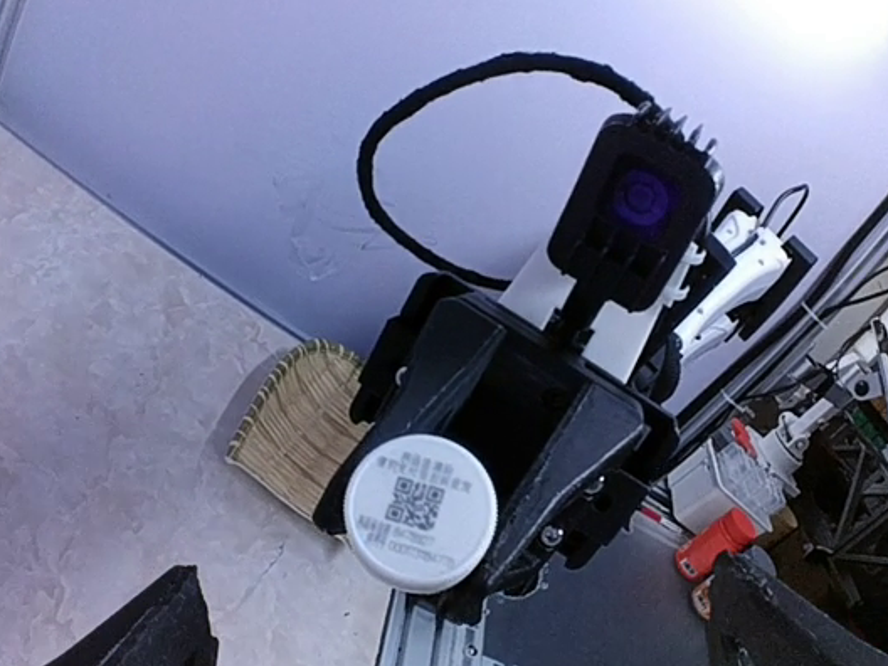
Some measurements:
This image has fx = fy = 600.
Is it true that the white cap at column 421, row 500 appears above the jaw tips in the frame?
Yes.
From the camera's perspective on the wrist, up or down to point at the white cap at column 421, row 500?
Up.
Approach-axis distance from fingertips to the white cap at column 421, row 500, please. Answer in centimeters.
Approximately 0.9 cm.
